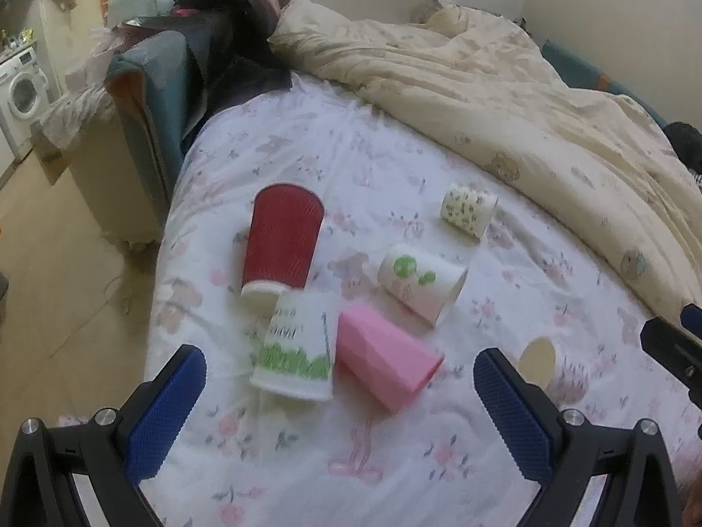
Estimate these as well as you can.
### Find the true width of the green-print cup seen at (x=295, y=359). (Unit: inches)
Around 2.2 inches, I'd say.

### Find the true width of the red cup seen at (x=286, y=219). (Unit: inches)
Around 2.7 inches, I'd say.

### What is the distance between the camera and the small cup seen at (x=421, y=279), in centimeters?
Roughly 30.4 centimeters from the viewpoint.

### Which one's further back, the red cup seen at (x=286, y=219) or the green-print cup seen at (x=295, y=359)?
Farther: the red cup

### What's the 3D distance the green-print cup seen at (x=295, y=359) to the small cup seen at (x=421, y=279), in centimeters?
Close to 14.7 centimeters.

